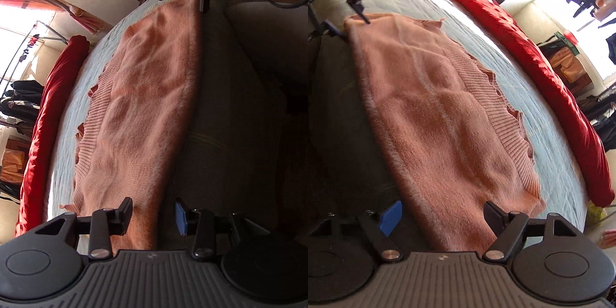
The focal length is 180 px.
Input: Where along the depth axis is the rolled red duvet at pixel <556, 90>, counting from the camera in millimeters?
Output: 629 millimeters
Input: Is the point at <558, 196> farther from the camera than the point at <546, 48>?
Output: no
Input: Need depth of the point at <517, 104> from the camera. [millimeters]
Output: 456 millimeters
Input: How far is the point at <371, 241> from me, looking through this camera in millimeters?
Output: 59 millimeters
